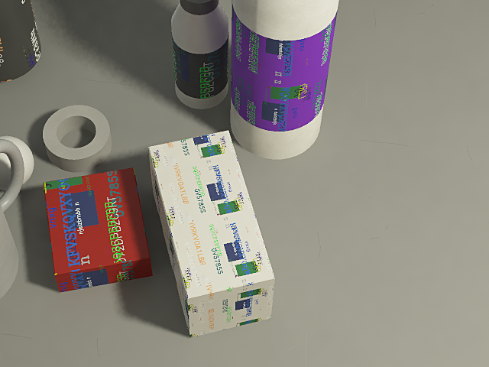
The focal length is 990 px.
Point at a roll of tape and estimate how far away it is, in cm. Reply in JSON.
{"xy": [72, 122], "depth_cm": 81.8}
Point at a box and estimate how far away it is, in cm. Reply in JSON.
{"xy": [96, 229], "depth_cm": 74.2}
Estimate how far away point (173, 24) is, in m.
0.77
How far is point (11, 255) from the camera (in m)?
0.73
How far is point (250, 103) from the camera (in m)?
0.76
